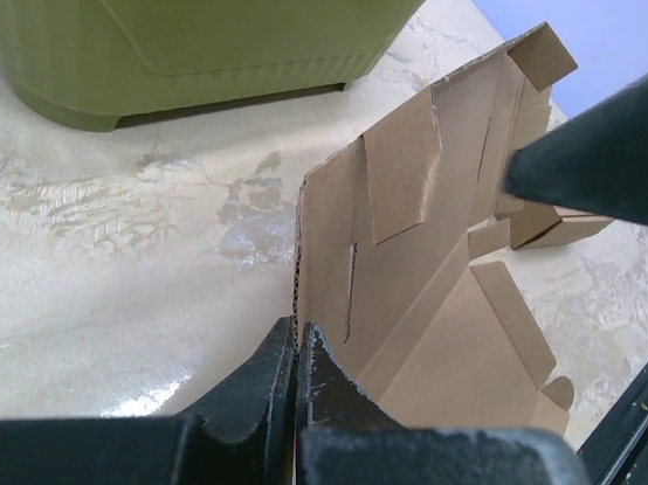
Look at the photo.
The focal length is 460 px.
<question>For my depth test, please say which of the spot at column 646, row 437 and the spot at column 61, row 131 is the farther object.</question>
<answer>Looking at the spot at column 646, row 437 and the spot at column 61, row 131, the one further back is the spot at column 646, row 437.</answer>
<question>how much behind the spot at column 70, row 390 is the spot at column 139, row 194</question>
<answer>The extra depth of the spot at column 139, row 194 over the spot at column 70, row 390 is 76 millimeters.</answer>
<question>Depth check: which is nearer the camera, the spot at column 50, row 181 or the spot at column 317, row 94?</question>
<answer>Of the spot at column 50, row 181 and the spot at column 317, row 94, the camera is closer to the spot at column 50, row 181.</answer>
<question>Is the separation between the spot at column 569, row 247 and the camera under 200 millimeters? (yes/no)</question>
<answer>no</answer>
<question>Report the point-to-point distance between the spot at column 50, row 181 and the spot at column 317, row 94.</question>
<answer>The straight-line distance between the spot at column 50, row 181 and the spot at column 317, row 94 is 259 millimeters.</answer>
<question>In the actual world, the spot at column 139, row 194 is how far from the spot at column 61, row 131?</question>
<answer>Measured in 3D, the distance from the spot at column 139, row 194 to the spot at column 61, row 131 is 68 millimeters.</answer>
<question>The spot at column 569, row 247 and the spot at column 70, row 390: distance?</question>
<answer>The estimated distance from the spot at column 70, row 390 to the spot at column 569, row 247 is 507 millimeters.</answer>
